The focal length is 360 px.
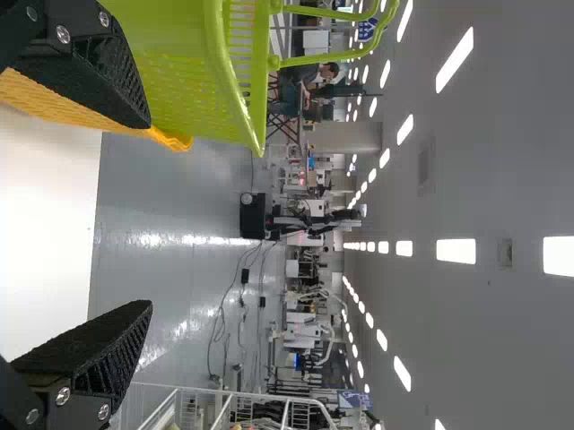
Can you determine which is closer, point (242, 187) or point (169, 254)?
point (169, 254)

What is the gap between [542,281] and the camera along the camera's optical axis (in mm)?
2637

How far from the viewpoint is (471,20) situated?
403.2cm

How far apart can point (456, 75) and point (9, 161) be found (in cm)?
498.1

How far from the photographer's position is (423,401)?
5198mm

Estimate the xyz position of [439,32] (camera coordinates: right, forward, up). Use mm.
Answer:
(2142, 5073, 2622)

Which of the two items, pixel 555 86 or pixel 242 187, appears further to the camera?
pixel 242 187

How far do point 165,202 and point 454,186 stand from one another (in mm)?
3517

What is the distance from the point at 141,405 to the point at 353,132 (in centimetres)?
668.8

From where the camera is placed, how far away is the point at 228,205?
3.949m

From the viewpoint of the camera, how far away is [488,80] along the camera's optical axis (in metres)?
3.577

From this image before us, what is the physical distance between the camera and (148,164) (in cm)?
214.3

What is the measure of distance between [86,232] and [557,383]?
311.7 centimetres

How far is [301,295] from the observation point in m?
8.421

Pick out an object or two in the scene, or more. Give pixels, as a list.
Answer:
- green basket (184,85)

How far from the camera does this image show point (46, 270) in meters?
0.474

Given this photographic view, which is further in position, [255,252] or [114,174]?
[255,252]

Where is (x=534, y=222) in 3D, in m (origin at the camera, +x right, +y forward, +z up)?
(1.916, 2.762, -0.076)
